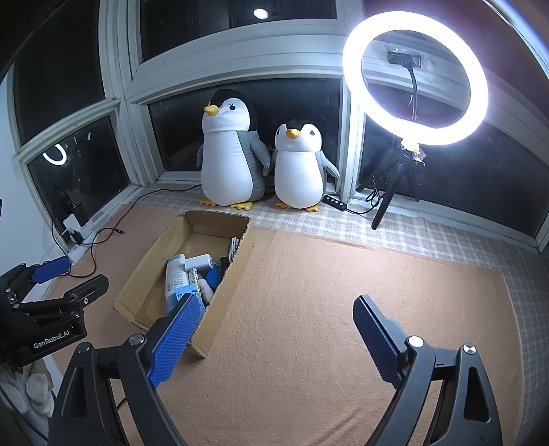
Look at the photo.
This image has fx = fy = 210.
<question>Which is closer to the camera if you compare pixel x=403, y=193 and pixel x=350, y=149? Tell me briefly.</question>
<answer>Pixel x=350, y=149.</answer>
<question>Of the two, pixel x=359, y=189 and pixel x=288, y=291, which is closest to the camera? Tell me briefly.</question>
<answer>Looks like pixel x=288, y=291.</answer>
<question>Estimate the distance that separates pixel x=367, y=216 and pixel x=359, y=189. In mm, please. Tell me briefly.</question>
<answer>Straight line: 90 millimetres.</answer>
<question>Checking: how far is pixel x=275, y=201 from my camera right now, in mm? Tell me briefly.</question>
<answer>Roughly 554 millimetres.</answer>
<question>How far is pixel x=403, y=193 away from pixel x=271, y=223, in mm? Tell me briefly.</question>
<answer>That's roughly 383 millimetres.</answer>
